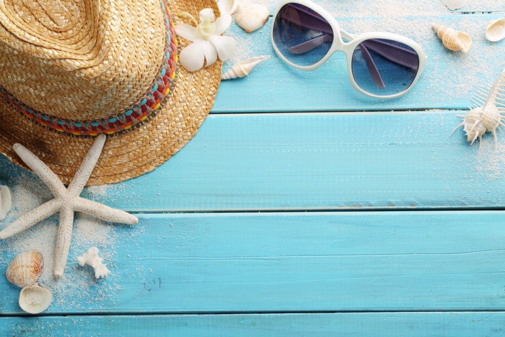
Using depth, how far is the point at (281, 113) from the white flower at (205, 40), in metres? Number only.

0.098

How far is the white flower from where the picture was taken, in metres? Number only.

0.611

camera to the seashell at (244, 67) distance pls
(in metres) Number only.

0.631

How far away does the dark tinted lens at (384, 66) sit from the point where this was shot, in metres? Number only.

0.614

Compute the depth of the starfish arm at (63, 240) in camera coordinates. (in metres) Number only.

0.617

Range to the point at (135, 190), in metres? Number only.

0.634

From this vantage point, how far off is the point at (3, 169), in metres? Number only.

0.636

